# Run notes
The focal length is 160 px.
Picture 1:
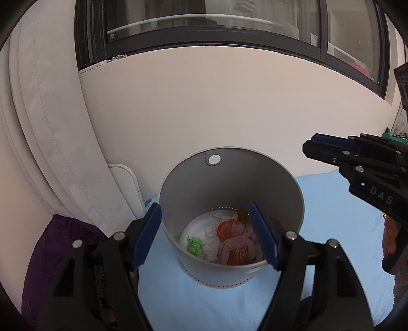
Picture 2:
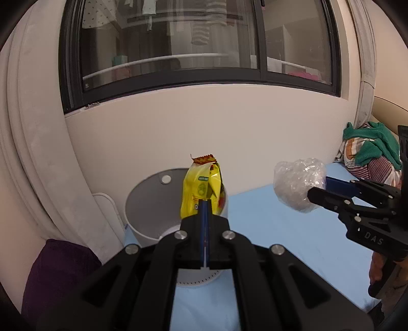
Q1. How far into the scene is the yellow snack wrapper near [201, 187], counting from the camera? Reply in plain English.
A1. It's about 15.0 cm away.

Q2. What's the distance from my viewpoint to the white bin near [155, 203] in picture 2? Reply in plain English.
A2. I'd say 40.4 cm.

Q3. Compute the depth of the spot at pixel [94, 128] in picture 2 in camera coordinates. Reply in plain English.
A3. Its depth is about 41.1 cm.

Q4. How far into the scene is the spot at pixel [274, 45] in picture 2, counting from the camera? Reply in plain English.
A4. 52.0 cm, roughly.

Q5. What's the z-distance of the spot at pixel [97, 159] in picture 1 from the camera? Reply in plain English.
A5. It's about 31.1 cm away.

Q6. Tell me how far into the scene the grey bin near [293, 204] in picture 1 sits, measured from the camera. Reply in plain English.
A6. Maybe 21.3 cm.

